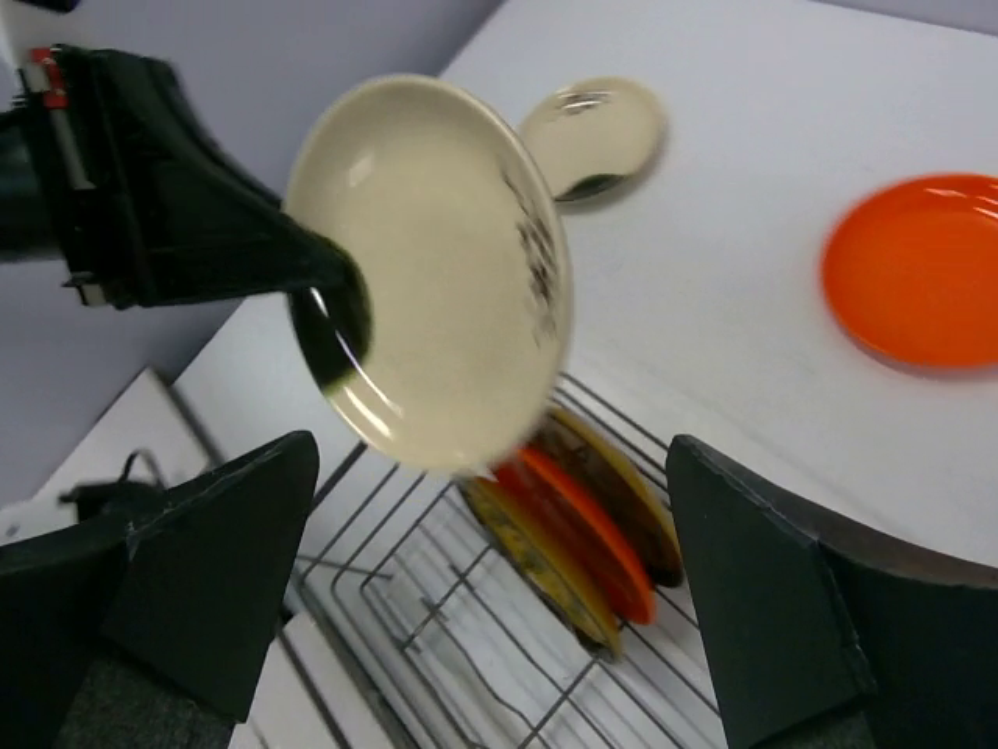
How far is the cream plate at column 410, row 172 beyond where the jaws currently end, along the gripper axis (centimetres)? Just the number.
13.5
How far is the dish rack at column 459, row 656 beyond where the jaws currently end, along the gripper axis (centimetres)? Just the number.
4.7
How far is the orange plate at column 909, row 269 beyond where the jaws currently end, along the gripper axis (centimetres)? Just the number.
24.9
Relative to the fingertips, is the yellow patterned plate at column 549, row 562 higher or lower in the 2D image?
lower
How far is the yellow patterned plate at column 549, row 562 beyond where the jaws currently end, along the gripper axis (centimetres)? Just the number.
4.8
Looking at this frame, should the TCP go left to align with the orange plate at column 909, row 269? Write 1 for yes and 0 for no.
0
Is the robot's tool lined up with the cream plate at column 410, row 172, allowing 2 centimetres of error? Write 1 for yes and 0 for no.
0
